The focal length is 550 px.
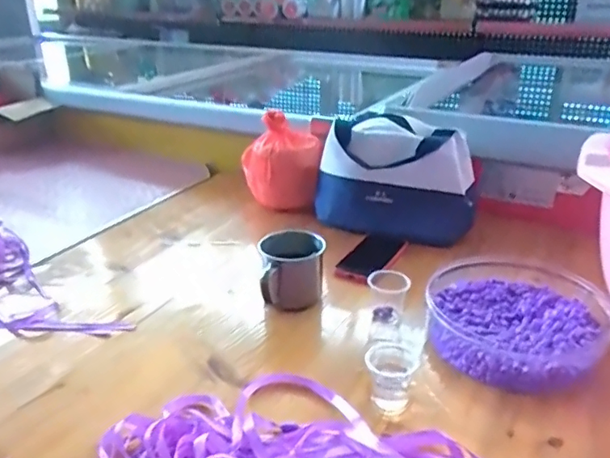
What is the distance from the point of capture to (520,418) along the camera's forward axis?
0.531 meters

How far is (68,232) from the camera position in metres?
1.016

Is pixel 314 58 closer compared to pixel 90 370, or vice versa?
pixel 90 370

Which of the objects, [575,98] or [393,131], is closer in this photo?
[393,131]

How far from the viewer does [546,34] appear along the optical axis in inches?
90.42

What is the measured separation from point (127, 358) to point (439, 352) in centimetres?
34.9

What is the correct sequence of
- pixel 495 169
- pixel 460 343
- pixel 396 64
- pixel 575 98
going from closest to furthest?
pixel 460 343, pixel 495 169, pixel 396 64, pixel 575 98

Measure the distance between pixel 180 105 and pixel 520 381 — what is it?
120.3cm

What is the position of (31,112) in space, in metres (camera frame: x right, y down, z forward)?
(-0.691, -0.295, 1.400)

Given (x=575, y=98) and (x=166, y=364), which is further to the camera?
(x=575, y=98)

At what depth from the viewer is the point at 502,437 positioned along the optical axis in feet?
1.671

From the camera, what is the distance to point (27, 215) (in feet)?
3.310

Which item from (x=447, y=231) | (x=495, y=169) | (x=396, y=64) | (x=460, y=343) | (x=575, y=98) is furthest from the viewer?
(x=575, y=98)

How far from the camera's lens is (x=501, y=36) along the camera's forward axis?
2.320m

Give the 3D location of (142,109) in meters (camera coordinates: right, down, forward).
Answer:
(-0.435, -0.320, 1.482)

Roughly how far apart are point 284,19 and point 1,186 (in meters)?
1.649

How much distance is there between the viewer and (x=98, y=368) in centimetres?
60.7

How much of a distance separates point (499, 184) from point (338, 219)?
0.305m

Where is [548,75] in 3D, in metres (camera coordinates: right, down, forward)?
(1.049, -0.660, 2.374)

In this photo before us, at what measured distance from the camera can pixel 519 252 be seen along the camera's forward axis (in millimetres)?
829

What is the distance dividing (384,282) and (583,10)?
6.687 ft

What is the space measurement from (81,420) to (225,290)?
36.0 cm

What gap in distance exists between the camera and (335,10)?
2475 millimetres
